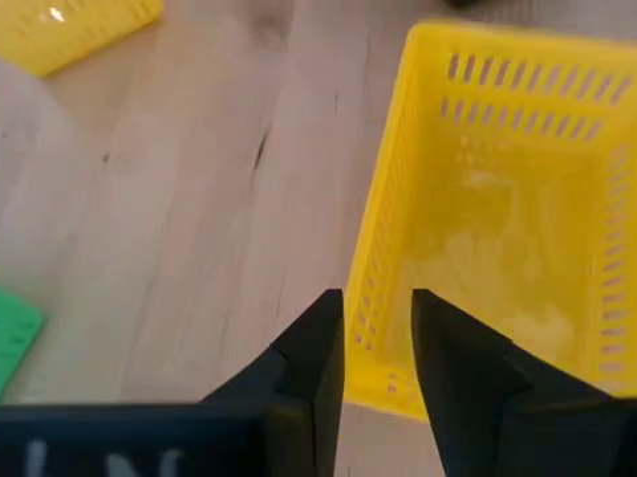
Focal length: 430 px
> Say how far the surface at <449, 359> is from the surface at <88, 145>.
Straight line: 9.9 inches.
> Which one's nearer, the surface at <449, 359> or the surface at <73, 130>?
The surface at <449, 359> is in front.
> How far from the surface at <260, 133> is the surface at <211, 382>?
Best guess: 5.3 inches.
